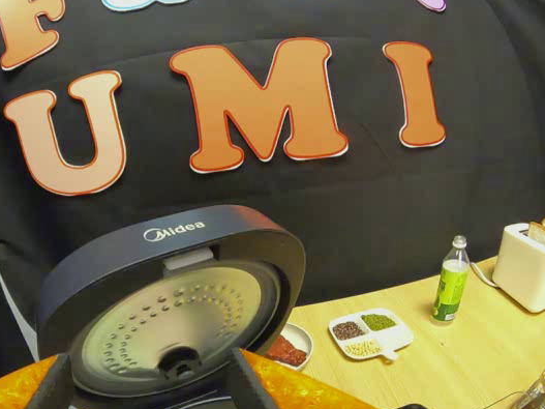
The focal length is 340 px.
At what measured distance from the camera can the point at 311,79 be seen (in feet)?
2.387

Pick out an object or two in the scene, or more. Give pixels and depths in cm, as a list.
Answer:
- raised lid (171, 308): 22.8 cm

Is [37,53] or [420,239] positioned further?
[420,239]

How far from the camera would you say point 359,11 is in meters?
0.720

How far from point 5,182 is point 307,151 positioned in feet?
2.675

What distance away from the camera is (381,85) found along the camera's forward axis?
0.773 meters

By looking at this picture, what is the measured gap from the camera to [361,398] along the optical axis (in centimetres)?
46.0

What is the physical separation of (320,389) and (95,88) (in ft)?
2.615

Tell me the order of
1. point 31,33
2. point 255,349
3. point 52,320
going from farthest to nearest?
1. point 31,33
2. point 255,349
3. point 52,320

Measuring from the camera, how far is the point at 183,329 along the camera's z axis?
25.2 centimetres

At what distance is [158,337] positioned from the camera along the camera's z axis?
0.239m

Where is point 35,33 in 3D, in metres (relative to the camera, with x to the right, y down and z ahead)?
(-0.559, -0.539, 0.594)

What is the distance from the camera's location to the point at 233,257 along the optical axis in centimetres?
20.3

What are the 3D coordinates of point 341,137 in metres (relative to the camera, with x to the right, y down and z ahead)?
(0.176, -0.177, 0.775)

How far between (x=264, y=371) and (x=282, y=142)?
0.674 meters

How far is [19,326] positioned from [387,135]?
1.265m

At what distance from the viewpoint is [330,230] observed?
32.58 inches

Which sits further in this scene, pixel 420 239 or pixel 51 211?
pixel 420 239
